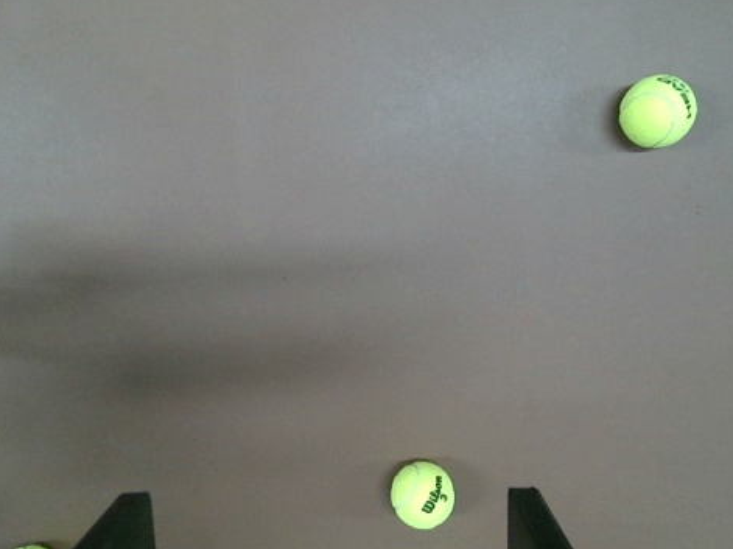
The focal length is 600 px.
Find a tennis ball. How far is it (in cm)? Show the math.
Position in the image: (659, 109)
Edge pixels: (658, 75), (658, 146)
Span in pixels = 146 - 75 = 71 px
True span ≈ 6.5 cm
Distance = focal length × true span / span in pixels = 600 × 6.5 / 71 = 54.9 cm
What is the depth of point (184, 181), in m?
0.626
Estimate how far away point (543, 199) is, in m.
0.618
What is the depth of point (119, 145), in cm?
62.1
